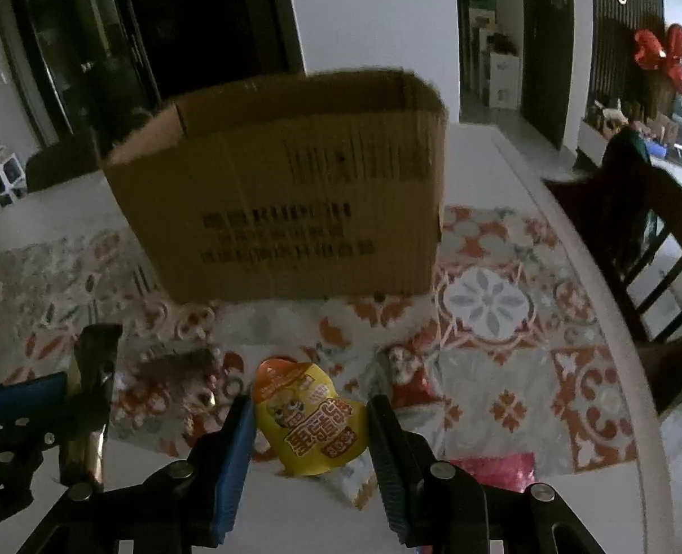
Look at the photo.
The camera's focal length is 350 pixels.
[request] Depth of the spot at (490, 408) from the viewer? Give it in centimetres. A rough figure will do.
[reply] About 20 cm.
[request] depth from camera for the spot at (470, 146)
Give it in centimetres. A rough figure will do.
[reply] About 49 cm.
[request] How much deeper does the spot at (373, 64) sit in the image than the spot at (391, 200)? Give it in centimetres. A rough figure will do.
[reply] About 94 cm.
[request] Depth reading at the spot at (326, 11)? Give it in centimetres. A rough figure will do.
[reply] About 100 cm.
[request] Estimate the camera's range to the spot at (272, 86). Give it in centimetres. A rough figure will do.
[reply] About 29 cm.
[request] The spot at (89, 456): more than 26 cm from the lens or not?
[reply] No.
